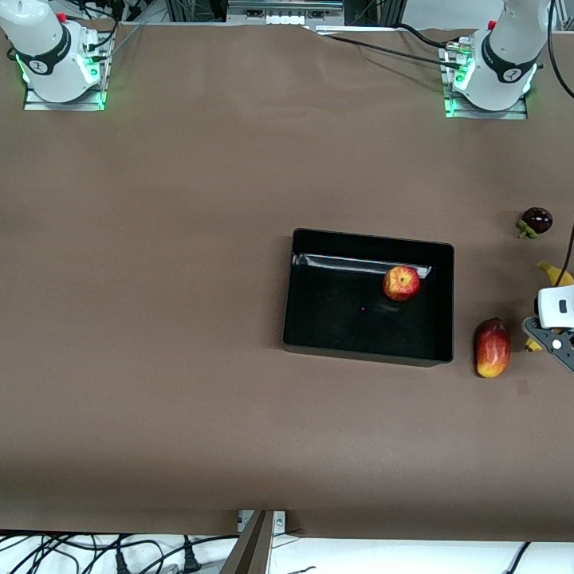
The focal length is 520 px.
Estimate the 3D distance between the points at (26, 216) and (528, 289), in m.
1.113
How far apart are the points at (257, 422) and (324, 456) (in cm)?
14.3
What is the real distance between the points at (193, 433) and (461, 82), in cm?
102.3
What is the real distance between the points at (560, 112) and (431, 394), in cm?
77.1
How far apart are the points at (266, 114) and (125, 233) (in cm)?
43.7
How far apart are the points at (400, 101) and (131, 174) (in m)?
0.669
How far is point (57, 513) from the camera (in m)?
0.966
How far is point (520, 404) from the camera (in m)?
1.035
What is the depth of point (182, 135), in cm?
123.8
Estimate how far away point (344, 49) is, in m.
1.286
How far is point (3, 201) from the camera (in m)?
1.178
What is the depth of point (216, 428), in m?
1.020
